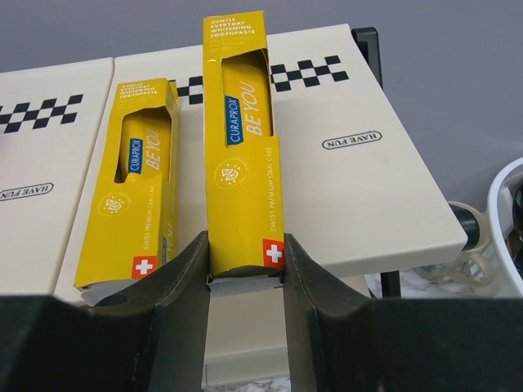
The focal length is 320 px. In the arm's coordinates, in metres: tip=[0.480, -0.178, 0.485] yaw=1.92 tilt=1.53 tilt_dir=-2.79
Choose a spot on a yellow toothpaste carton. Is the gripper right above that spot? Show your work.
Yellow toothpaste carton: at (242, 143)
Where the gripper would land: (250, 240)
Gap right in the picture ≈ -0.002 m
Gap up in the picture ≈ 0.038 m
Picture right, in the arm's axes = (cos(yaw), sin(yaw)) = (cos(1.92), sin(1.92)) = (-0.342, 0.940)
Picture up, in the arm's axes = (-sin(yaw), cos(yaw)) = (-0.940, -0.342)
Move = gap right × picture right + gap up × picture up = -0.002 × (-0.342, 0.940) + 0.038 × (-0.940, -0.342) = (-0.035, -0.015) m
Target = tip + move = (0.480, -0.178) + (-0.035, -0.015) = (0.445, -0.193) m
Distance to move = √((-0.035)² + (-0.015)²) = 0.038 m
Lined up (within 0.02 m)? 0.038 ≥ 0.02, so no
